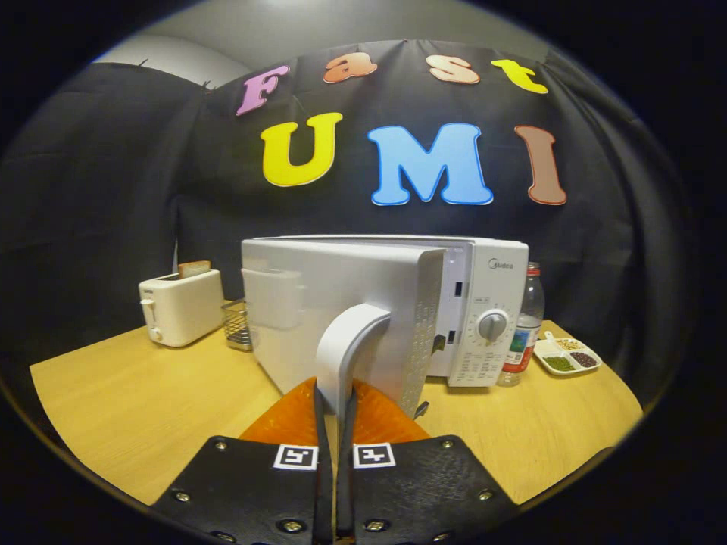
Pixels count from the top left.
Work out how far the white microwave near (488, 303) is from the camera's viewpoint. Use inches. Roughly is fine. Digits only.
11
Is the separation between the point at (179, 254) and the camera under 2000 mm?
yes
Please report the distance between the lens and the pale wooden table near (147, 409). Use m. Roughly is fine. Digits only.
0.20
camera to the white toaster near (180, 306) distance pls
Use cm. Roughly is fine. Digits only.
42
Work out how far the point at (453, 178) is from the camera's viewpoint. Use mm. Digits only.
608
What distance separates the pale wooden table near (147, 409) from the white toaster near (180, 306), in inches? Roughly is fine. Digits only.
11
